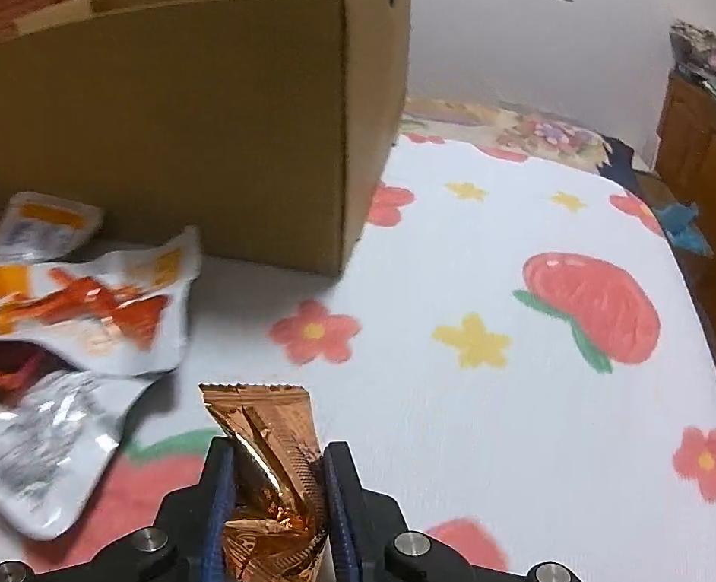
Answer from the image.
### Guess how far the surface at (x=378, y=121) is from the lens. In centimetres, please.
The depth of the surface at (x=378, y=121) is 22.9 centimetres.

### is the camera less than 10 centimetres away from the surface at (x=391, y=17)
No.

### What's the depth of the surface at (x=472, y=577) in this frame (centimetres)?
Seen from the camera, the surface at (x=472, y=577) lies at a depth of 6.8 centimetres.

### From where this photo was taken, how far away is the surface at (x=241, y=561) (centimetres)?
Relative to the camera, the surface at (x=241, y=561) sits at a depth of 9.4 centimetres.

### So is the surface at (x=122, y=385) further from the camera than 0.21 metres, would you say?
No.

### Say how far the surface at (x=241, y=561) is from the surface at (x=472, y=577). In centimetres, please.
In the real scene, the surface at (x=241, y=561) and the surface at (x=472, y=577) are separated by 5.6 centimetres, point to point.

